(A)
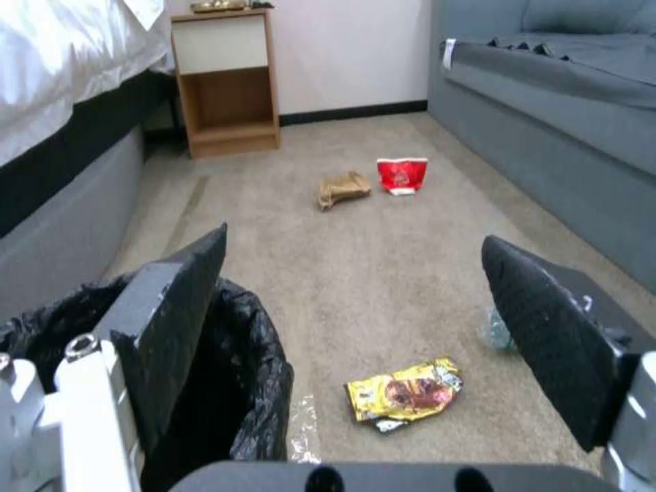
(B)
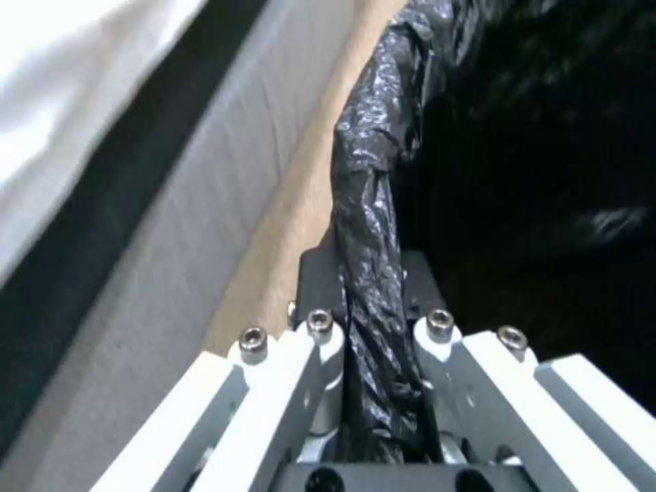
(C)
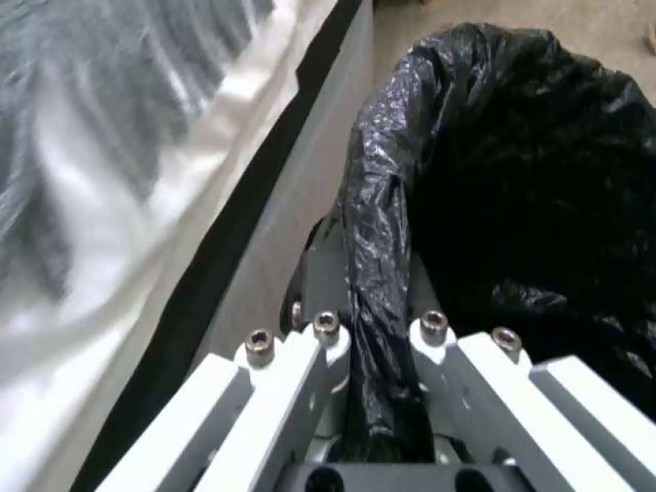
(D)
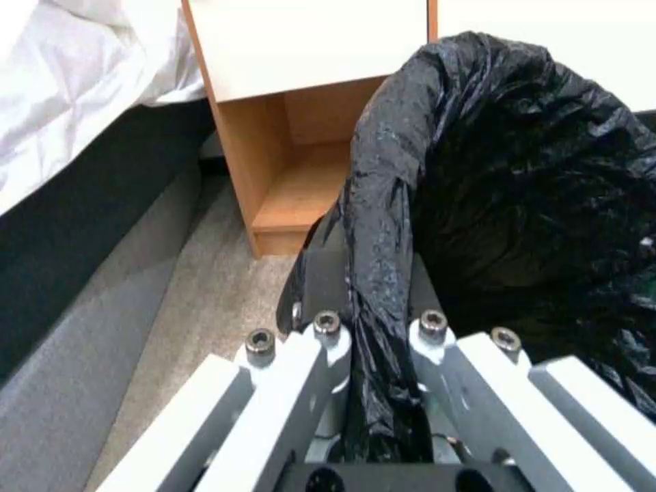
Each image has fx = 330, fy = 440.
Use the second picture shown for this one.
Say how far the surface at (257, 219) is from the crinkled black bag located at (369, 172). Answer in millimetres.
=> 436 millimetres
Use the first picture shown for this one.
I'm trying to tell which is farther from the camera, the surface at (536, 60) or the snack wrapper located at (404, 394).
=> the surface at (536, 60)
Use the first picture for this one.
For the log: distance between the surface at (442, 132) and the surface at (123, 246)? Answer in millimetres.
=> 1346 millimetres
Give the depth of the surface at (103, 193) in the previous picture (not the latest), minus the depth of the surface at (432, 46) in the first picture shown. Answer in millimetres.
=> -1478 millimetres
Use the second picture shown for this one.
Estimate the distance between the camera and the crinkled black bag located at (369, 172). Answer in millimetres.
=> 113 millimetres
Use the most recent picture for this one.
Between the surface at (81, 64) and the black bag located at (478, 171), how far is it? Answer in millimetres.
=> 432 millimetres
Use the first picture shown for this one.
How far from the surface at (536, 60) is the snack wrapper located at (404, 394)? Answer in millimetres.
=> 840 millimetres
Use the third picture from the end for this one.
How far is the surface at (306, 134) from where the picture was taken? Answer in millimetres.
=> 623 millimetres
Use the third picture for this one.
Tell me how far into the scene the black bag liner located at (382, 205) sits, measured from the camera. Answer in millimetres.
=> 110 millimetres
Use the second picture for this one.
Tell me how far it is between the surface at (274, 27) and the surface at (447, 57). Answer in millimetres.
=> 395 millimetres
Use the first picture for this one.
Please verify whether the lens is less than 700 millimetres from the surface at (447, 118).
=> no
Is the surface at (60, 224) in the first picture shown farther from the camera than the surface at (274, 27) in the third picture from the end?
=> yes
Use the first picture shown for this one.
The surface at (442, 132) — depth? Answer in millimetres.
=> 1580 millimetres
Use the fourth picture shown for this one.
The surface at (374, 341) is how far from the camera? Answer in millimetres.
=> 93 millimetres
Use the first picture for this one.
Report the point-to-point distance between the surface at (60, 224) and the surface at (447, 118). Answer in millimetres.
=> 1501 millimetres
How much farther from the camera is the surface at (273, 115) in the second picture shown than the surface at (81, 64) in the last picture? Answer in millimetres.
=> 130 millimetres
